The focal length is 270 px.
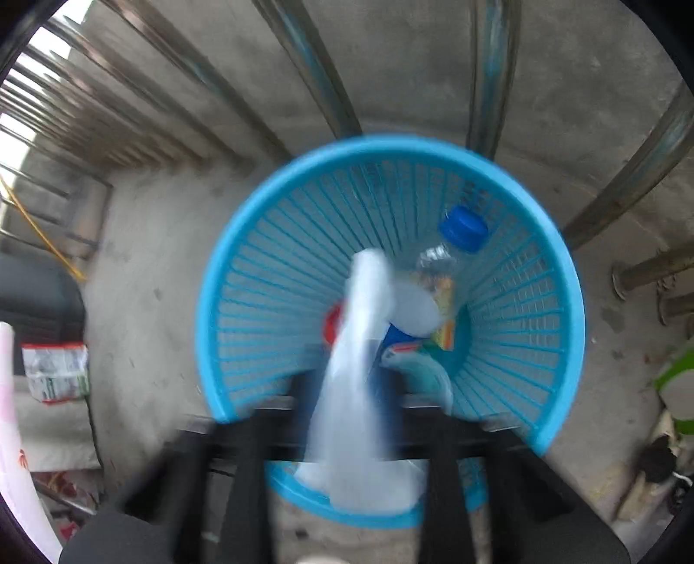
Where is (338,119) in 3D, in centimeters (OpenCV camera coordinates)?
(-0.8, -18.8, 26.2)

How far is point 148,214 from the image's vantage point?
24.07 inches

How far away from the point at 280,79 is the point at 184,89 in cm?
22.6

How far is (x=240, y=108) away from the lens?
297 millimetres

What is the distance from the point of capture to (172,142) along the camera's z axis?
516 mm

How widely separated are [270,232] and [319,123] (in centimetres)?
24.7

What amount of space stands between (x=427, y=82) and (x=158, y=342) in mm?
701

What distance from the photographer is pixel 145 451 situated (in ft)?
1.583

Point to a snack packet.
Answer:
(57, 371)

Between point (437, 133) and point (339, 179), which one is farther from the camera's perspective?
point (437, 133)

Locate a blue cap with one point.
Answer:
[460,234]

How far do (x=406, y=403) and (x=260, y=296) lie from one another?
170mm

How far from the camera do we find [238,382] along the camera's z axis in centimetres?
17.7

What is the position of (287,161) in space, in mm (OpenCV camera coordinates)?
(-101, -218, 425)

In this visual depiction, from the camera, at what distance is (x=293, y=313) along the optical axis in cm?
24.5

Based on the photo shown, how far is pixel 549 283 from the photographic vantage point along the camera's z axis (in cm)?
13.6

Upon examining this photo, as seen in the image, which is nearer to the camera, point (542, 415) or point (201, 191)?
point (542, 415)

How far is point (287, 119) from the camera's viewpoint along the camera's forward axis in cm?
34.0

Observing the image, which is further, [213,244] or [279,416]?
[213,244]

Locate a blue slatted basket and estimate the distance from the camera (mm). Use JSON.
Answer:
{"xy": [560, 304], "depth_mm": 123}
